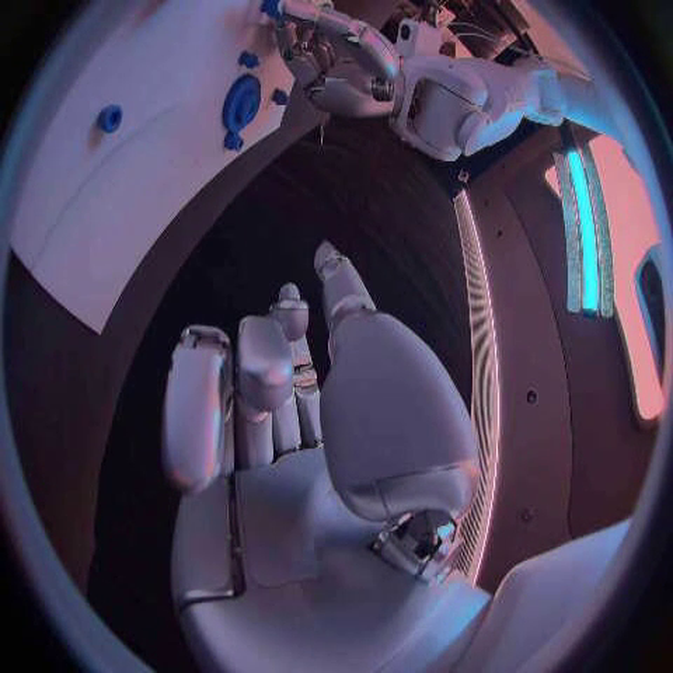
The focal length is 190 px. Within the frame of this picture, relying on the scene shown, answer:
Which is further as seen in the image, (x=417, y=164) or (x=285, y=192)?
(x=417, y=164)

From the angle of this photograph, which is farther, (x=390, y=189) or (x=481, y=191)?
(x=481, y=191)

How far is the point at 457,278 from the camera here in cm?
156.5

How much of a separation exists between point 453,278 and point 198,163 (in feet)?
6.217

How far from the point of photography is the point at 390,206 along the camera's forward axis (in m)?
1.200

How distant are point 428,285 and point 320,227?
0.848m

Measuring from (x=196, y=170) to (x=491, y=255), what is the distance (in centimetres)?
235.8

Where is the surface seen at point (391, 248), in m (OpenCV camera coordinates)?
(0.381, -0.436, 1.092)

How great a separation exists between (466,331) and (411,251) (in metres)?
0.822

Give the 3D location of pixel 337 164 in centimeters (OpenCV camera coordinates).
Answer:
(4.1, -87.7, 101.5)

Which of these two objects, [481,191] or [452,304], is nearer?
[452,304]

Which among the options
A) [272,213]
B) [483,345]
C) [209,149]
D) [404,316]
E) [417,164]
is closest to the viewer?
[209,149]

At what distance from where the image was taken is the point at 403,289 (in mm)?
1072

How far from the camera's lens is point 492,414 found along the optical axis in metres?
1.176

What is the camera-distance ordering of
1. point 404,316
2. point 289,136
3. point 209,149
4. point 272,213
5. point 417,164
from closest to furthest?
point 209,149 → point 289,136 → point 272,213 → point 404,316 → point 417,164

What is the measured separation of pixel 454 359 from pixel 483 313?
60.6 centimetres

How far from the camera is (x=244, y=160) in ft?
0.865

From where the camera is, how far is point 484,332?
1360 mm

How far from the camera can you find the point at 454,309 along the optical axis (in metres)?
1.395

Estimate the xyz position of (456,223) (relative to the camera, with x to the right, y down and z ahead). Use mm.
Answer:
(1647, -1183, 1980)

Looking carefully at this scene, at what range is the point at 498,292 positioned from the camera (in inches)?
53.02

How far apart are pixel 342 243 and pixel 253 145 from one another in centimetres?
69.0

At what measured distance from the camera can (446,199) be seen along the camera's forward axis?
202.3 centimetres
